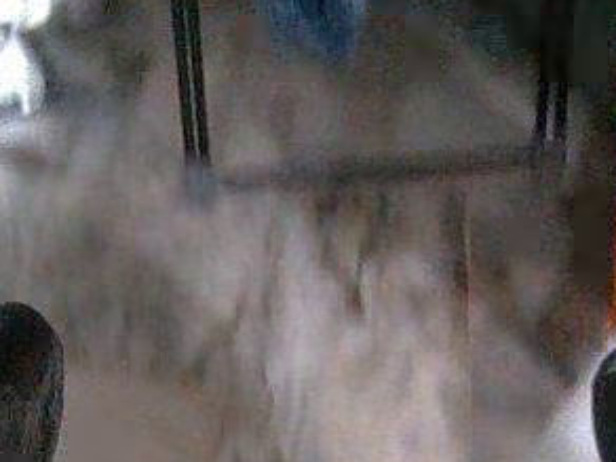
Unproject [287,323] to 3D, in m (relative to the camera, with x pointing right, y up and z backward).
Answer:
(-0.026, -0.120, -1.080)

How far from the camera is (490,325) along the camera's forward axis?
1.10 meters

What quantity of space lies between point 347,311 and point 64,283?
373mm

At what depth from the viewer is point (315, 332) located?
3.510 ft

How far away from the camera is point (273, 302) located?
3.629 ft

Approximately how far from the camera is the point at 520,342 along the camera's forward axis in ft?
3.54

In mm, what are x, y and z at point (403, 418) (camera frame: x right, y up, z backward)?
(110, -218, -971)

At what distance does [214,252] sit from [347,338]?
23.7 centimetres

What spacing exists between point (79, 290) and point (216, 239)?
8.10 inches

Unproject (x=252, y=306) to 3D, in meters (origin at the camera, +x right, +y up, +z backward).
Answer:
(-0.073, -0.100, -1.097)

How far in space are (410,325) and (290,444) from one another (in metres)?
0.24

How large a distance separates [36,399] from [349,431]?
0.89m

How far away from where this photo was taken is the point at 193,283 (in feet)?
3.69

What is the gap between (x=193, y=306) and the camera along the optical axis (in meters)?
1.09

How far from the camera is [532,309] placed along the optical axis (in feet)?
3.70

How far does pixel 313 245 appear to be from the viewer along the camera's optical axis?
1.20m

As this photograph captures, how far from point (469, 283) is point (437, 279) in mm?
43

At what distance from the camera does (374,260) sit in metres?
1.18
